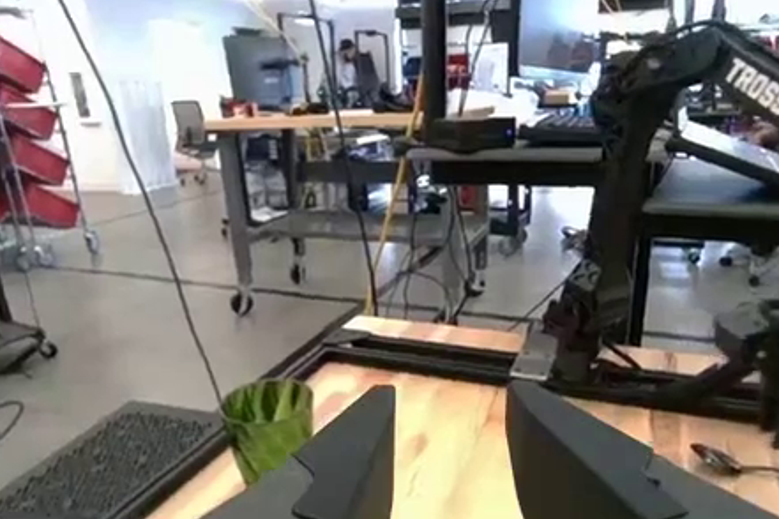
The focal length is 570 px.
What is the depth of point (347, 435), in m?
0.08
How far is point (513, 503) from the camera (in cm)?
56.9
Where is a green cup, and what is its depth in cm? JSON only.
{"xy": [267, 406], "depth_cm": 58.7}
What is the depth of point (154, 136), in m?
5.20
